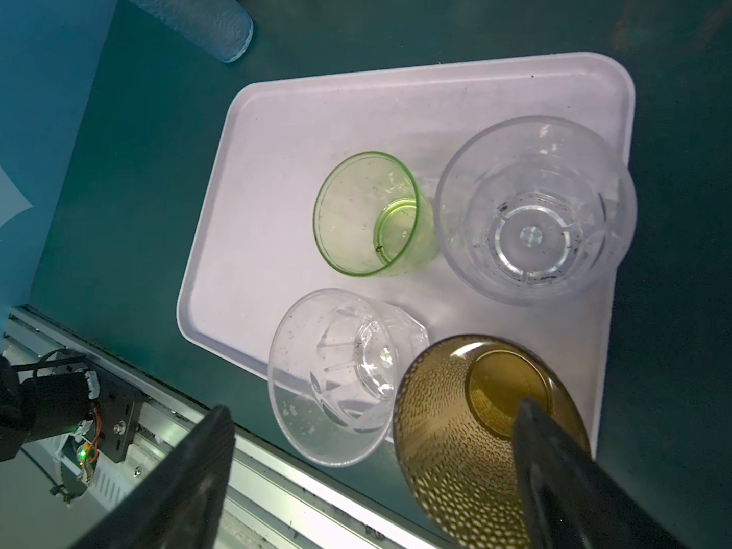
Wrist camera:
Relative to the gripper, how far over to the left or right is the tray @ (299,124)? Tell me briefly. 65 mm to the left or so.
I'd like the distance from the camera to the tray. Answer in a sentence. The camera is 359 mm from the tray.
